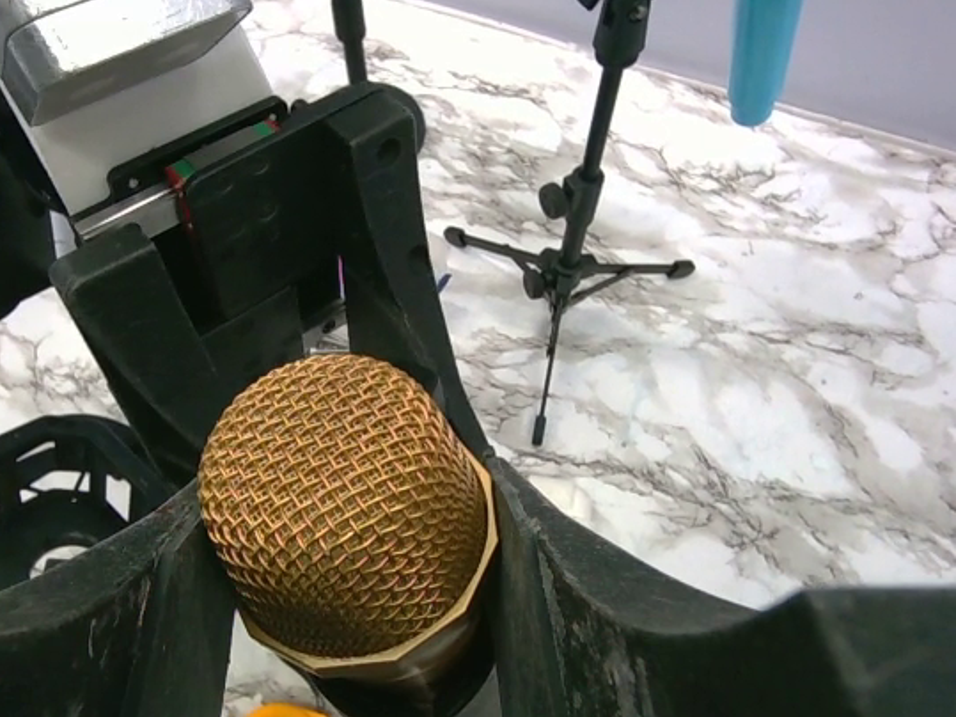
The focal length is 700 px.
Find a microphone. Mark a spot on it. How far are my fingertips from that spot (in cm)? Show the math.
Where the fingertips would meet: pixel (364, 472), depth ≈ 14.9 cm
Microphone: pixel (346, 501), depth ≈ 10.4 cm
Forward = object depth - fingertip depth = 10.4 - 14.9 = -4.5 cm
Right of the fingertips ≈ -0.1 cm
Down from the fingertips ≈ -0.2 cm
Straight-line distance = √(forward² + right² + down²) = √((-4.5)² + (-0.1)² + (-0.2)²) = 4.5 cm
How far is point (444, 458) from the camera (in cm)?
11.3
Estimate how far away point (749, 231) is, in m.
0.572
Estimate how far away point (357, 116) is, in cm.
17.6
